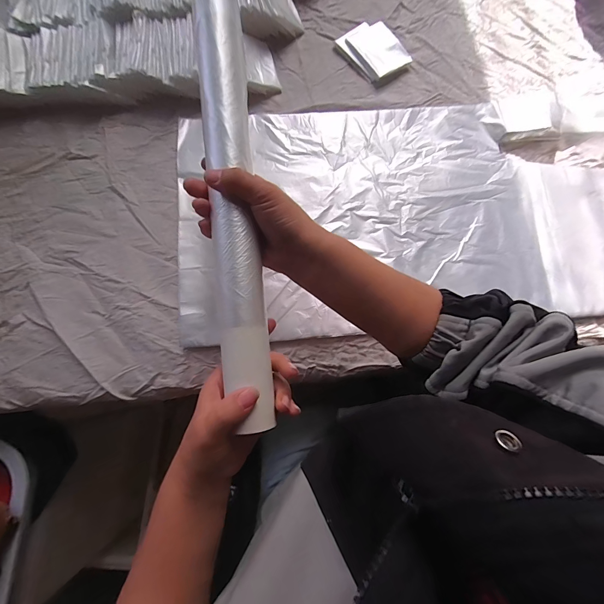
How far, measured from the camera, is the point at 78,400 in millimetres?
366

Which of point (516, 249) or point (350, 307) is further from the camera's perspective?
point (516, 249)

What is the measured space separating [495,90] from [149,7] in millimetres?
490

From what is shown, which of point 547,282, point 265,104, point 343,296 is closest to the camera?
point 343,296

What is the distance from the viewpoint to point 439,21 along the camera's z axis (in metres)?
0.490

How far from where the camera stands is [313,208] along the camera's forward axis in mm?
409

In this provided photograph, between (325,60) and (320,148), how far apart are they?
0.157m

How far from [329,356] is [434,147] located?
1.050ft

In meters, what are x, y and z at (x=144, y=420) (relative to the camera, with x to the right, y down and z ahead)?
(-0.309, 0.233, 0.620)

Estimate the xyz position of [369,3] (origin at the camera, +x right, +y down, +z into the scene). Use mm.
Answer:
(107, -469, 497)

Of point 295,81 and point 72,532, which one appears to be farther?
point 72,532

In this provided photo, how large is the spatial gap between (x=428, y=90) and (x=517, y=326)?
38.9 centimetres

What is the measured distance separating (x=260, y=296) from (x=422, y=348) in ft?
0.483

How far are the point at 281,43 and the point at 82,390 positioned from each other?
0.545m

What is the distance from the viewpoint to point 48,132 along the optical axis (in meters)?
0.422

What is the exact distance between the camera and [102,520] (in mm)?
564

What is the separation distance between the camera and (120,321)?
37.4cm

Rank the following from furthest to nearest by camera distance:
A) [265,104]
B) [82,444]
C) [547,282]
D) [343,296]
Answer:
[82,444] > [265,104] > [547,282] > [343,296]

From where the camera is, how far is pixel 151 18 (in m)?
0.415

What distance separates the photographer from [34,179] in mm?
409

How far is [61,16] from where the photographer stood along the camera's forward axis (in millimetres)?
417

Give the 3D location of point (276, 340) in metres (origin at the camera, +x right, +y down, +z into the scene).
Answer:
(-0.031, 0.045, 0.374)
